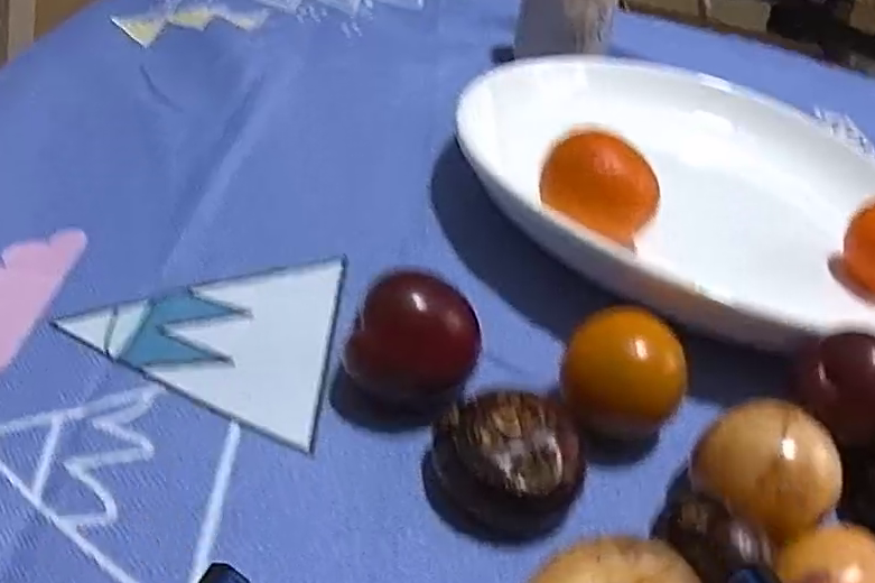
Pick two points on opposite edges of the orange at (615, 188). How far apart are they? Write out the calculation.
True size ~ 4.5 cm
Opposite edges: (549, 154), (656, 210)
Size in the image = sqrt((656 - 549)**2 + (210 - 154)**2) = 121 px
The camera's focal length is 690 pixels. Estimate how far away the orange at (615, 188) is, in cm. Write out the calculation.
Distance = focal length * true size / size in the image = 690 * 4.5 / 121 = 25.7 cm
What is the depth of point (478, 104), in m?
0.30
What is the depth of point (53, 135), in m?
0.30
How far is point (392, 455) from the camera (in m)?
0.19
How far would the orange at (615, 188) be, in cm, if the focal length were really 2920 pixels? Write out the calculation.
Distance = focal length * true size / size in the image = 2920 * 4.5 / 121 = 108.6 cm
